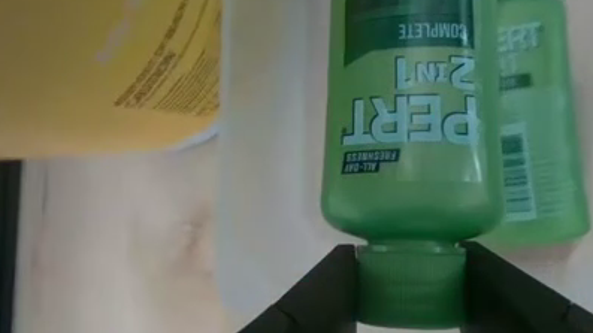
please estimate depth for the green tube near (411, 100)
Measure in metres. 0.087m.
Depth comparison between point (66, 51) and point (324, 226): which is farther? Point (324, 226).
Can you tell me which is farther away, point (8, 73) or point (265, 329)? Point (8, 73).
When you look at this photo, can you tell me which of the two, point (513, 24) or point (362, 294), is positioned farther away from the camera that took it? Point (513, 24).
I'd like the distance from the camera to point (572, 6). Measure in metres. 0.162m.
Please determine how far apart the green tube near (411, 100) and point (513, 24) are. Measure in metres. 0.081m.
